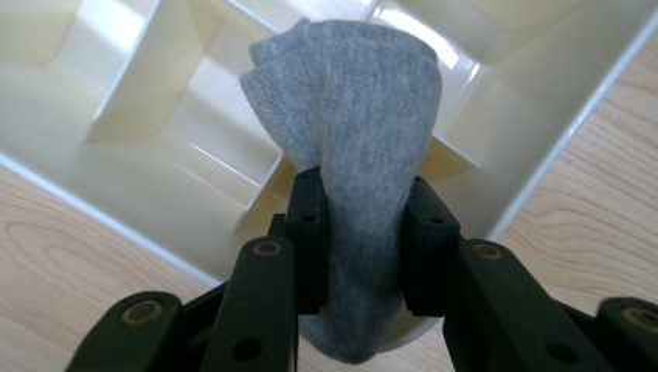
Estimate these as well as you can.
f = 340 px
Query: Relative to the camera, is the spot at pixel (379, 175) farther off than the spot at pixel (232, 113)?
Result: No
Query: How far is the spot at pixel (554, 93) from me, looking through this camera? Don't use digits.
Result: Ninety-four millimetres
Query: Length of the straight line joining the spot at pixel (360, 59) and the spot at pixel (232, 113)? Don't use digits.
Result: Eighty-eight millimetres
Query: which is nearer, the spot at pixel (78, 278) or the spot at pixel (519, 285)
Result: The spot at pixel (519, 285)
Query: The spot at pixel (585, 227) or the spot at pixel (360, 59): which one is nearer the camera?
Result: The spot at pixel (360, 59)
